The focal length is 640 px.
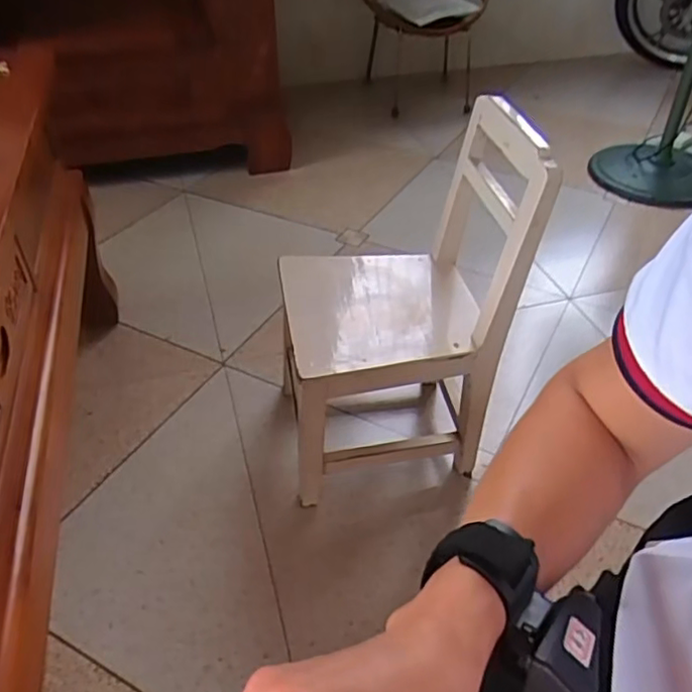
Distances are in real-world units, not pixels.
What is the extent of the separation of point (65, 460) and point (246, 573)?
391 millimetres

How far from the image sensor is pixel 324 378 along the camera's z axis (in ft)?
2.86

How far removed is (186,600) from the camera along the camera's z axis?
931mm

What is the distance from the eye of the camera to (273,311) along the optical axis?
149.4cm

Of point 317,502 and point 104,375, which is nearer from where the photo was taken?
point 317,502

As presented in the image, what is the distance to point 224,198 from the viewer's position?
1.94 metres

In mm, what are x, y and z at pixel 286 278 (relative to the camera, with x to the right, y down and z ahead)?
(-96, -110, 1048)

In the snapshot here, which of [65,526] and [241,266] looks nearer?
[65,526]

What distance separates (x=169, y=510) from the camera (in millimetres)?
1048

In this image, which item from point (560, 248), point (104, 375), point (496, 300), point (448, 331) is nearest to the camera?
point (496, 300)

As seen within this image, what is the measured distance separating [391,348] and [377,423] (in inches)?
12.32

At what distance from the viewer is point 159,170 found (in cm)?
195.9

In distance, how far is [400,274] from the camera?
1103 mm

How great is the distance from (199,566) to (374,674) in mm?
790

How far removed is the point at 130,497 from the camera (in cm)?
106.9

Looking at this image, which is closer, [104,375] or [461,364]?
[461,364]

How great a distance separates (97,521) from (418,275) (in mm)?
664

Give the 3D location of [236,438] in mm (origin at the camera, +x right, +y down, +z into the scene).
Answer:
(-201, 169, 1176)

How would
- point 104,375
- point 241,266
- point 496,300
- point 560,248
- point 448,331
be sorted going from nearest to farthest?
point 496,300
point 448,331
point 104,375
point 241,266
point 560,248

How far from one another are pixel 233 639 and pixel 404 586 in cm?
25.6

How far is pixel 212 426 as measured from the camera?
3.918 ft

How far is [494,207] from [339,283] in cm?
28.3

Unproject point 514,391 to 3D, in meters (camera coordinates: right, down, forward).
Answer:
(0.336, 0.091, 1.277)
